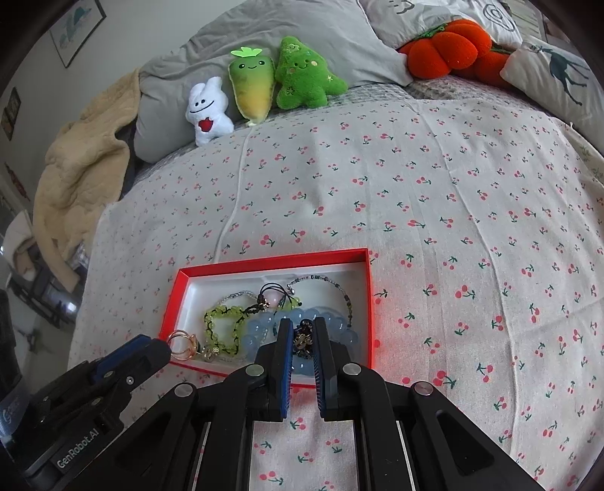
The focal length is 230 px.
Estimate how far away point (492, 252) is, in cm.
16.6
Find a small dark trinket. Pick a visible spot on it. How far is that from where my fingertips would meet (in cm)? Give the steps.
Where the fingertips would meet: pixel (305, 329), depth ≈ 12.9 cm
Small dark trinket: pixel (302, 340), depth ≈ 14.4 cm
Forward = object depth - fingertip depth = 14.4 - 12.9 = 1.5 cm
Right of the fingertips ≈ -0.2 cm
Down from the fingertips ≈ 1.1 cm
Total distance = √(forward² + right² + down²) = √(1.5² + (-0.2)² + 1.1²) = 1.9 cm
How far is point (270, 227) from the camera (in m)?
0.257
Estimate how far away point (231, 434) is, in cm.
4.9
